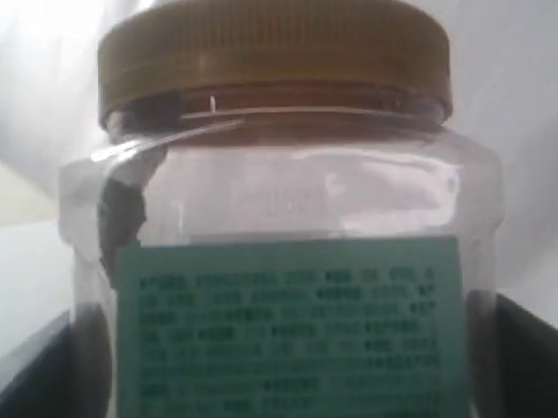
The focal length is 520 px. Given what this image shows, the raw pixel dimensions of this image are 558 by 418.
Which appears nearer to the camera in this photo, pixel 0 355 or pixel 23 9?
pixel 0 355

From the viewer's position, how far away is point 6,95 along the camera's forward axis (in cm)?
148.9

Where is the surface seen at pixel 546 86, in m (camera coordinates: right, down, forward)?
(0.326, -0.149, 0.644)

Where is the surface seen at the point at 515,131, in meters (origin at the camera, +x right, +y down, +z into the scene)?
(0.302, -0.099, 0.674)

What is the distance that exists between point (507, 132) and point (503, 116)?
0.84 inches

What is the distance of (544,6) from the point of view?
0.625m

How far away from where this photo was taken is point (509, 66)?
25.96 inches

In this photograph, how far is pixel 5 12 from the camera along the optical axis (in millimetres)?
1447

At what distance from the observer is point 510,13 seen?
0.643 meters

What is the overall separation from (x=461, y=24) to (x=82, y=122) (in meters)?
0.950

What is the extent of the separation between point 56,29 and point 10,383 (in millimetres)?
1418

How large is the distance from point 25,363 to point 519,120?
2.262 ft

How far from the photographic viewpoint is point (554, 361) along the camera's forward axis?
0.281 feet

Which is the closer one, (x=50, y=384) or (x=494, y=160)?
(x=50, y=384)

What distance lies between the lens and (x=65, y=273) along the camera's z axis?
3.200 ft

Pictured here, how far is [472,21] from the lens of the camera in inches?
26.21

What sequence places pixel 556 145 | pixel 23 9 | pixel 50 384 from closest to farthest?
pixel 50 384 < pixel 556 145 < pixel 23 9

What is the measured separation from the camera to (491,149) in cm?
69.2

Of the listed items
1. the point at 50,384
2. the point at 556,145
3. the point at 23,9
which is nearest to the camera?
the point at 50,384

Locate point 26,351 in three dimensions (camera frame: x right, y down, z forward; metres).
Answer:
(-0.045, 0.026, 0.095)

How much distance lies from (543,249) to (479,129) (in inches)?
6.90

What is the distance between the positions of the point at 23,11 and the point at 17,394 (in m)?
1.559
